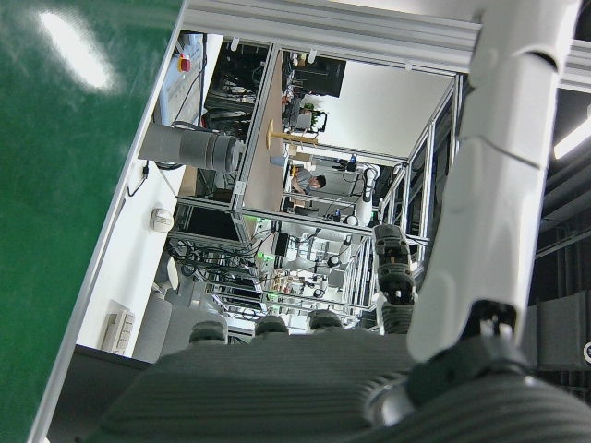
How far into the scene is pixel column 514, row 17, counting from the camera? 3.7 inches
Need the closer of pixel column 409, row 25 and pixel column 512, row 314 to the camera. Pixel column 512, row 314
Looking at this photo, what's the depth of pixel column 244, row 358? 4.1 inches
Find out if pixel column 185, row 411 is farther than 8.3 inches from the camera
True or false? False
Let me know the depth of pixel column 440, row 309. 3.5 inches
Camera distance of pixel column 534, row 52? 3.5 inches
